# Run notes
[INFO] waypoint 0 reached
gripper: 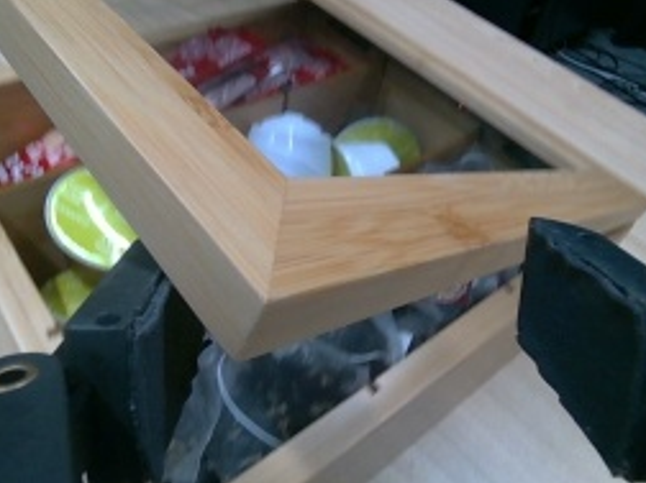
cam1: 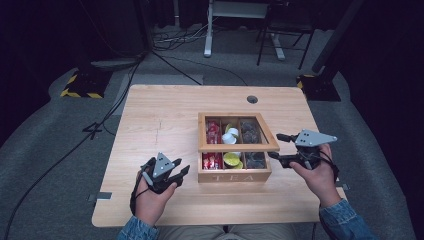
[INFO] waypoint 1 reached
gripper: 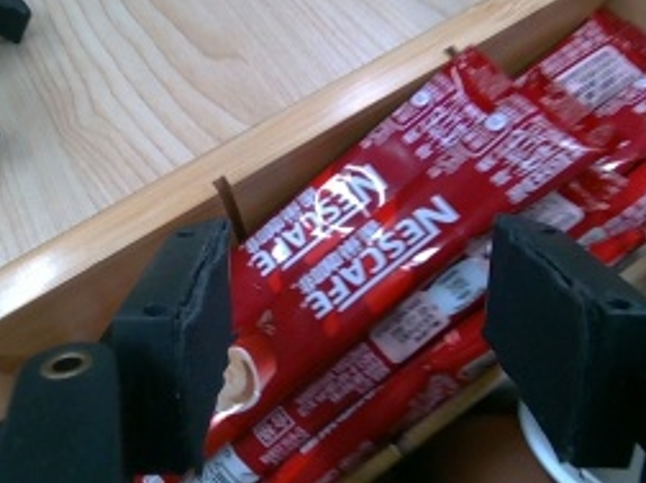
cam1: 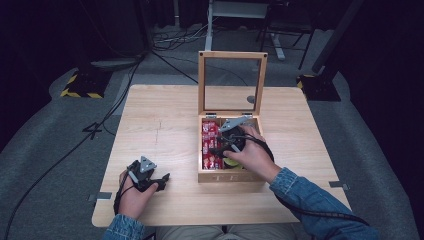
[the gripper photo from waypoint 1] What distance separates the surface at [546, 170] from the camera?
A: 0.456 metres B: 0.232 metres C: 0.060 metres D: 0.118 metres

D

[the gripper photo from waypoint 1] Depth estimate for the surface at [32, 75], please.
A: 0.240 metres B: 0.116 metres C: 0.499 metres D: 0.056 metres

A

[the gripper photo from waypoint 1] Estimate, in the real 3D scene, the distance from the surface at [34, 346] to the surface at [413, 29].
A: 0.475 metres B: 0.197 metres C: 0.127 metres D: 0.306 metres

B

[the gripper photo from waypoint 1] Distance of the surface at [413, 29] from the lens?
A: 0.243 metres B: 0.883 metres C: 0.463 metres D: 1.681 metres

A

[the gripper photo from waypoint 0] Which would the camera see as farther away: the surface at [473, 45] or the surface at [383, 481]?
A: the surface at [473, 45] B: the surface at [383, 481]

A

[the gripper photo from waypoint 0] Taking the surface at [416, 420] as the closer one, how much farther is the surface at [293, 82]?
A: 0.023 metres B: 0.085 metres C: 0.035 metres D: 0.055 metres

B

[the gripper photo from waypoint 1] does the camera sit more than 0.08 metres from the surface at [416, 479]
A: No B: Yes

B

